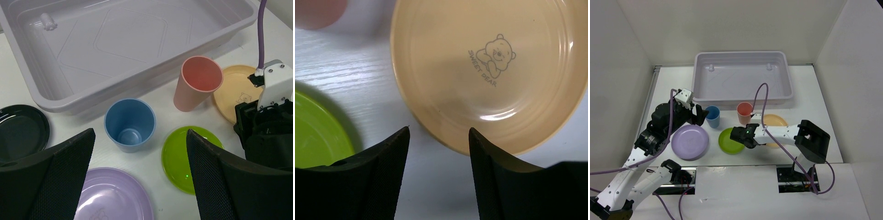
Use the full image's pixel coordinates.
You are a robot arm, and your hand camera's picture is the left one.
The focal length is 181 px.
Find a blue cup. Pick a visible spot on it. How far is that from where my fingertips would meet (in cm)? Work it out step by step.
Where the fingertips would meet: at (138, 132), depth ~ 14.9 cm
Blue cup: at (129, 124), depth ~ 41.0 cm
Forward = object depth - fingertip depth = 41.0 - 14.9 = 26.1 cm
Right of the fingertips ~ -3.3 cm
Down from the fingertips ~ 1.2 cm
Straight-line distance = sqrt(forward**2 + right**2 + down**2) = sqrt(26.1**2 + (-3.3)**2 + 1.2**2) = 26.3 cm
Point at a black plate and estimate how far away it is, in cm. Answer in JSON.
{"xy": [21, 133], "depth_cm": 39.4}
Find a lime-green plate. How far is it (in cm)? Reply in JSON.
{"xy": [183, 158], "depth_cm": 41.0}
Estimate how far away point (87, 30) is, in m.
0.537
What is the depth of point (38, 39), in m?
0.504
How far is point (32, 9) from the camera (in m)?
0.500
